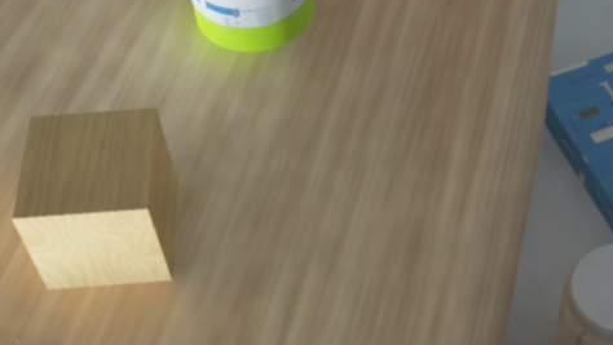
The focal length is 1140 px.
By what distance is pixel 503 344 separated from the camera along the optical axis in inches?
33.28

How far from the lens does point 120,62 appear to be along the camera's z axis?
494mm

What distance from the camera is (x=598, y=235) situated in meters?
0.90

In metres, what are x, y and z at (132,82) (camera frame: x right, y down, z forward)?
(-0.073, -0.038, 0.487)

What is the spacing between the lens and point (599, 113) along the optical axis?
3.079 ft

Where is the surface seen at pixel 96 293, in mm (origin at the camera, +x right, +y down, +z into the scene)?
(-76, 44, 425)

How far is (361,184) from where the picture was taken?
44.4 cm

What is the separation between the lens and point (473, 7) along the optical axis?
49.7 cm

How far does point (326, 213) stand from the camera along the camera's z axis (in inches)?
17.20

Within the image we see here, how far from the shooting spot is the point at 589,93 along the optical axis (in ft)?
3.12

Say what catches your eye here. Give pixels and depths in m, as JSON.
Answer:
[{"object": "jar", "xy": [612, 322], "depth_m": 0.722}, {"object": "cube", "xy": [97, 198], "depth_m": 0.395}]
